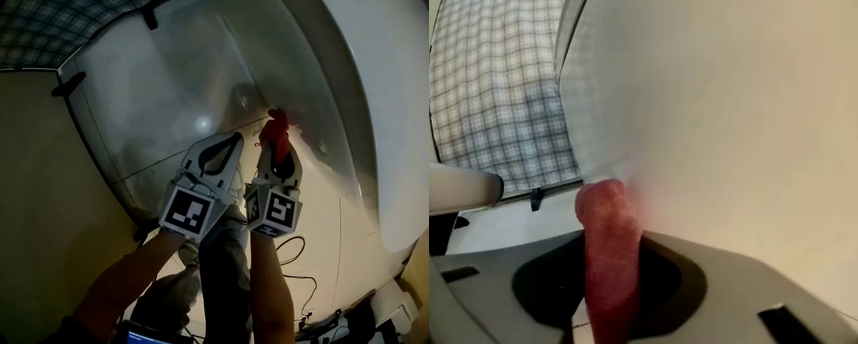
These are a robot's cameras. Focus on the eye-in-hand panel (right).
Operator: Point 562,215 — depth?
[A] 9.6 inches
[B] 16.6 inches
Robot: B
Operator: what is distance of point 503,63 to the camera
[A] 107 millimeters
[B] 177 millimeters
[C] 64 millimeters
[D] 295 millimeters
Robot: D
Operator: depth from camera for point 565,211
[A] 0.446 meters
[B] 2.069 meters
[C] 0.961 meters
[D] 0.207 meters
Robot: A
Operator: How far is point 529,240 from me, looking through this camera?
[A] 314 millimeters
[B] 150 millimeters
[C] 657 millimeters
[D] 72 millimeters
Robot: A
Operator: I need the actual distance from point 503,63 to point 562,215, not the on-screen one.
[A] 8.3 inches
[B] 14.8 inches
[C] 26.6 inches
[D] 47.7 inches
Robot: C
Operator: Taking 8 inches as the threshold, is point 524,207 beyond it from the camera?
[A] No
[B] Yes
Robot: B
